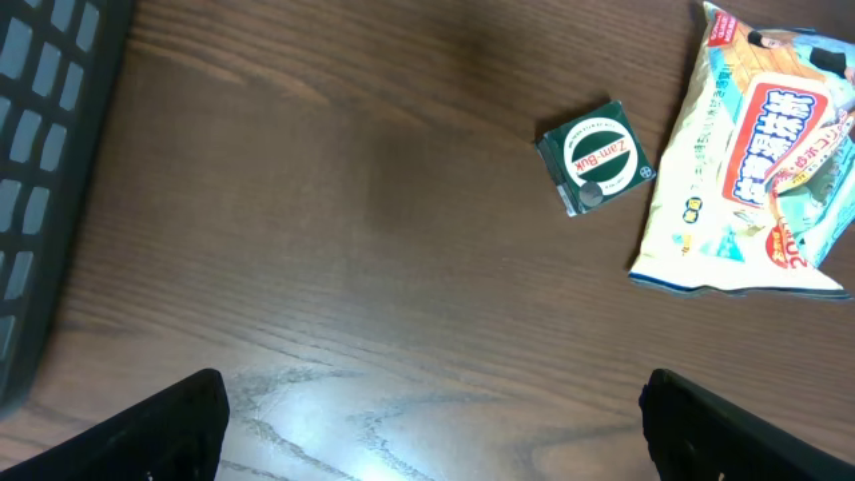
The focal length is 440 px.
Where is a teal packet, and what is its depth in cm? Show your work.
Pixel: (592, 152)
Edges: (553, 179), (636, 137)
Size in the image = √((636 - 553)² + (179 - 137)²) = 93 px
Actual size ≈ 6.6 cm
Distance from the camera = focal length × actual size / size in the image = 440 × 6.6 / 93 = 31.2 cm
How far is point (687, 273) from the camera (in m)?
0.314
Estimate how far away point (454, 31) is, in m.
0.324
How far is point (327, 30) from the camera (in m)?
0.312
